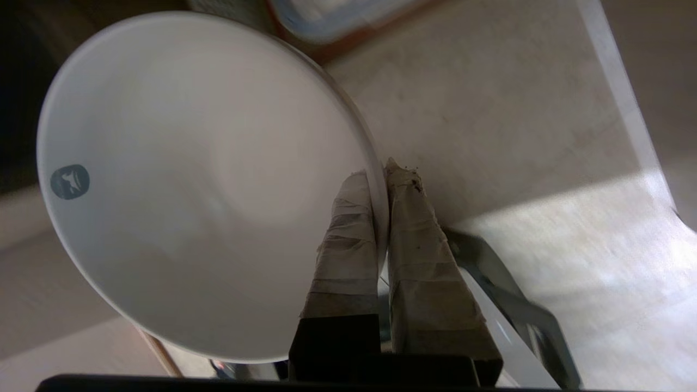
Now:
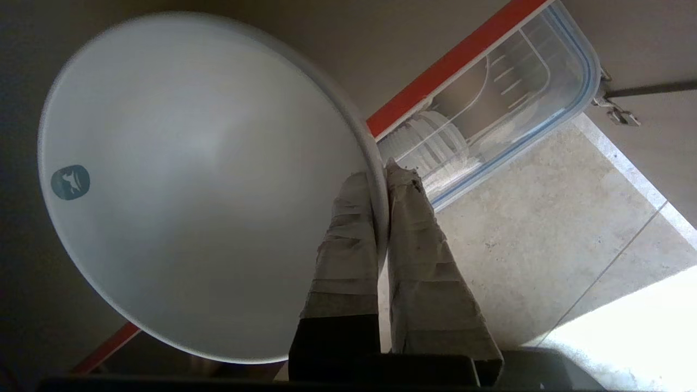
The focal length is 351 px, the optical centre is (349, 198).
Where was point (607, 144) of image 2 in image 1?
[598, 24]
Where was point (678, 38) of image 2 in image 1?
out of view
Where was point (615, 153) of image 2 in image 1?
[602, 37]
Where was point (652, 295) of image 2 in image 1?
[584, 199]
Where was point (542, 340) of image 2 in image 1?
[472, 227]
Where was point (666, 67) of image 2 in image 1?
out of view
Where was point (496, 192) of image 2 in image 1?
[471, 63]
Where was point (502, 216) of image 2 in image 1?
[469, 92]
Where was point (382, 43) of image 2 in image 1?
out of view
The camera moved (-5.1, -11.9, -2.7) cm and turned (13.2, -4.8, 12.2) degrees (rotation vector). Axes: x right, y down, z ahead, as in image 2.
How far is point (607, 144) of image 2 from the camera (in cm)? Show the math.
Same point in image 1: (598, 24)
Lens distortion: small
Corrected for the turn = (598, 24) rotated by (-13.2, 4.8, -12.2) degrees = (584, 61)
Disparity in y = 61 − 144 = -83 px
Pixels from centre = 61 − 198 = -137 px
Depth = (focal length × move down − pixels from centre × move ahead) ÷ disparity = (351 × (-11.9) − (-137) × (-2.7)) ÷ (-83) = (-4176.9 − 369.9) ÷ (-83) = -4546.8 ÷ (-83) = 54.8 cm
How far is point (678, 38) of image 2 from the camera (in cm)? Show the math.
Same point in image 1: out of view, so can't triangulate
Depth ≈ 23.9 cm
